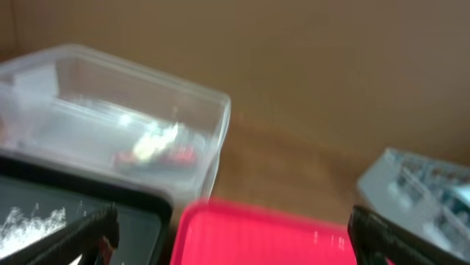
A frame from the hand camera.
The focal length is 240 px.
How far away along the pointing direction is the black tray @ <51, 186> from the gripper fingertips (m)? A rough figure will do. Answer: about 0.17 m
Next target the red tray @ <230, 234>: what gripper-frame move gets the fingertips there (m)? A rough figure will do. Answer: left 0.01 m / down 0.20 m / forward 0.17 m
Where does the black tray @ <51, 186> sit laterally compared with the fingertips (m)? A rough figure will do. Answer: left 0.23 m
